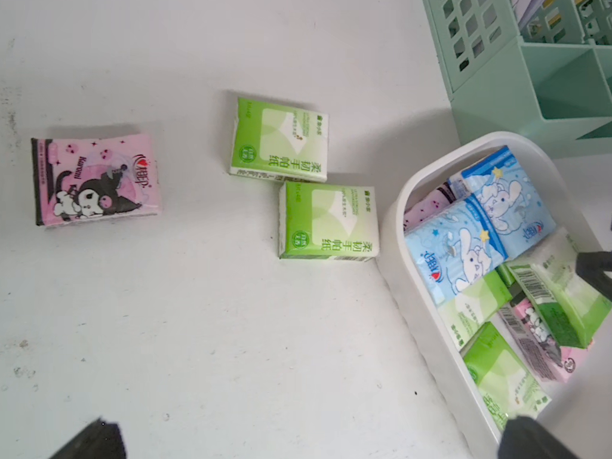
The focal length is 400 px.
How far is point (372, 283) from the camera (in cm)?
32.9
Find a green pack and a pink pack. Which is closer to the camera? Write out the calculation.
Green pack: pixel (279, 134), depth ≈ 30.6 cm
Pink pack: pixel (96, 176), depth ≈ 26.1 cm
Depths: 26.1 < 30.6
Closer: pink pack
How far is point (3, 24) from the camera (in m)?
0.296
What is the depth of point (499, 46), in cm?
33.8
